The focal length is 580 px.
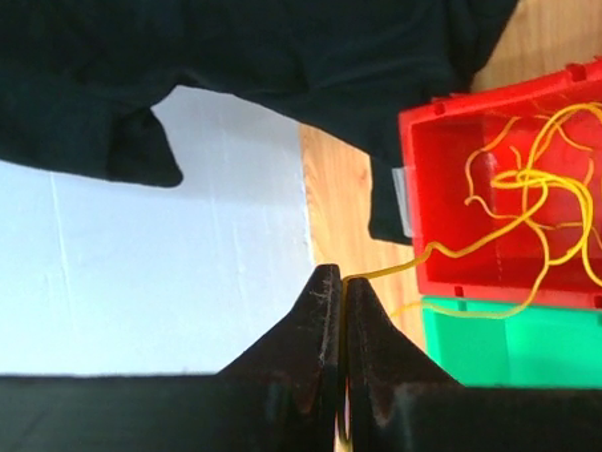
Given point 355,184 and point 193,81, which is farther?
point 355,184

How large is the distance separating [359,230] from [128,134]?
0.805 ft

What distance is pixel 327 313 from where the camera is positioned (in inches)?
4.32

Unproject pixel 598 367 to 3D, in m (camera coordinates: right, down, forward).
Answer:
(0.194, 0.092, 0.360)

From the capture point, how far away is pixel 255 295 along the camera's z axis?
55.5 cm

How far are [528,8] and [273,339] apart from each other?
34.7 centimetres

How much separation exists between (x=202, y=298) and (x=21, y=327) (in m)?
0.144

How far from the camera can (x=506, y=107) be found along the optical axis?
309 millimetres

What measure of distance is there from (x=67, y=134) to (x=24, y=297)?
0.169 meters

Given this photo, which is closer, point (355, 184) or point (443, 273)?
point (443, 273)

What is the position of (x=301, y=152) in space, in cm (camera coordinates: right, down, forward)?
(0.1, -7.5, 58.3)

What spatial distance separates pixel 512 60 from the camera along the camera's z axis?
1.239 ft

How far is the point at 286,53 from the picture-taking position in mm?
372

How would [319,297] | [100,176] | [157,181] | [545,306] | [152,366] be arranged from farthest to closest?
1. [152,366]
2. [157,181]
3. [100,176]
4. [545,306]
5. [319,297]

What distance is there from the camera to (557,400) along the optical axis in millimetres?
33

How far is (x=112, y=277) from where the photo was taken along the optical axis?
0.477 metres

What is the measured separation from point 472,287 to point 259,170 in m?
0.276

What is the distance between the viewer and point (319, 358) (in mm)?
88

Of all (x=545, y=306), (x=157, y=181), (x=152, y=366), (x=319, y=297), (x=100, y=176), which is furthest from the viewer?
(x=152, y=366)

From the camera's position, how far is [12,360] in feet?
1.435

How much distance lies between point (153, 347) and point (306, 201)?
20.3cm

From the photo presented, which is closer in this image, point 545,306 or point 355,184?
point 545,306

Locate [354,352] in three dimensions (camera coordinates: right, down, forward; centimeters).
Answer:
(0.9, 2.0, 9.1)
